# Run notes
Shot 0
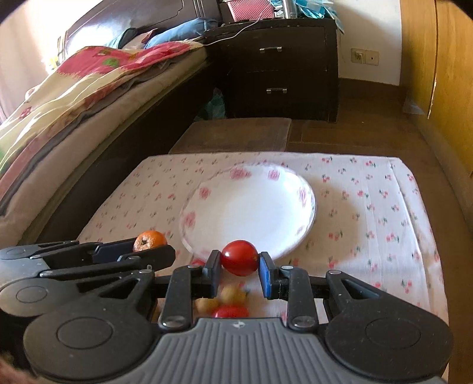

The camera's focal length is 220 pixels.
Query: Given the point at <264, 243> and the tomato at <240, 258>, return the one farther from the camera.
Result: point at <264, 243>
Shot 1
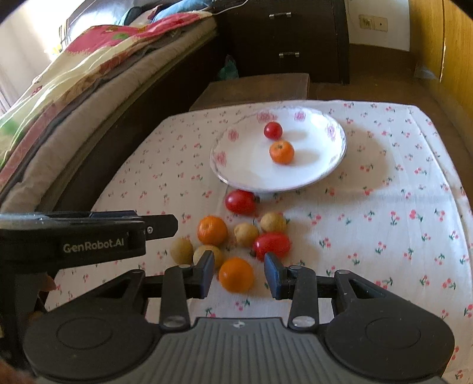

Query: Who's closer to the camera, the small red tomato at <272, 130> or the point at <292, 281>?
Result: point at <292, 281>
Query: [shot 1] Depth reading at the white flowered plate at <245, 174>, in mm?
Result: 291
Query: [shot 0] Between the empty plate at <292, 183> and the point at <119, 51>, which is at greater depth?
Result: point at <119, 51>
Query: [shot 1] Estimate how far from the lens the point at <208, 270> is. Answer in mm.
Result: 113
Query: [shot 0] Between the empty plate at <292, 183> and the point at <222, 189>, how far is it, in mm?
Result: 110
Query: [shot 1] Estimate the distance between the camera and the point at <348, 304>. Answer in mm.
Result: 61
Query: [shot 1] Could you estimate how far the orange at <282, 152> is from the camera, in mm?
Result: 271
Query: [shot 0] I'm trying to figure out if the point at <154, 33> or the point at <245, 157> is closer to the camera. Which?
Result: point at <245, 157>
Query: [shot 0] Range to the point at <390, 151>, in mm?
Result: 734
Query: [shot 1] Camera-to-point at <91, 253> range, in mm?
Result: 87
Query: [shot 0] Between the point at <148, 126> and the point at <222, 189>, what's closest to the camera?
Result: point at <222, 189>
